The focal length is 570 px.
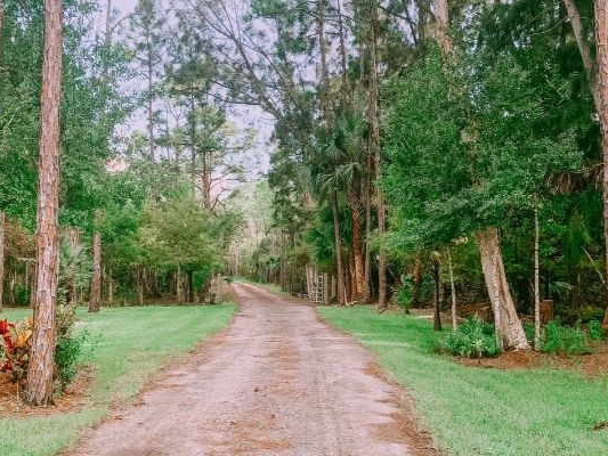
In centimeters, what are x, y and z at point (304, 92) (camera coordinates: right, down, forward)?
(-2, -721, 3061)

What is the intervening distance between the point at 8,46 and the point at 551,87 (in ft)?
41.4

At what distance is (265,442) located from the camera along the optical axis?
6010mm

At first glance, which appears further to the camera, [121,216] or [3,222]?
[121,216]

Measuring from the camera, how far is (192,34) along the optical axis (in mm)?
28529

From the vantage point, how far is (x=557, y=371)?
11.4 m

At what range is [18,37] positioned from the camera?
522 inches

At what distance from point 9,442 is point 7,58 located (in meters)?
10.5

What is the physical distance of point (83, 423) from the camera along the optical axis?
6.52m

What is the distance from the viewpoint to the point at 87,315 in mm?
24436

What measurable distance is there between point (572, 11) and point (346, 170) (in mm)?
16722

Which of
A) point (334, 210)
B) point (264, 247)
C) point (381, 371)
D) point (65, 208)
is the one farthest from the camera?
point (264, 247)

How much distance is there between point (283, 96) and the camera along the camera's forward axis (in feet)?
98.9

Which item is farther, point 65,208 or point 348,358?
point 65,208

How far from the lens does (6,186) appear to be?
13.6 m

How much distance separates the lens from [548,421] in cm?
718

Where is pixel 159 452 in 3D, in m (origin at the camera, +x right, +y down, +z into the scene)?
(-1.44, 2.23, 5.61)

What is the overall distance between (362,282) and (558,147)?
754 inches

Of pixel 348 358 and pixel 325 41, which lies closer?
pixel 348 358

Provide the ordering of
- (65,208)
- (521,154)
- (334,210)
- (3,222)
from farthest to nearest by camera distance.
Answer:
(334,210) > (3,222) > (65,208) > (521,154)

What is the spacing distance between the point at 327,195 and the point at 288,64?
23.5 ft

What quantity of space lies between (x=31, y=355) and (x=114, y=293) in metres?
37.4

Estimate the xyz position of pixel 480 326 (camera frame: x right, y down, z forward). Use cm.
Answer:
(431, 241, 1431)
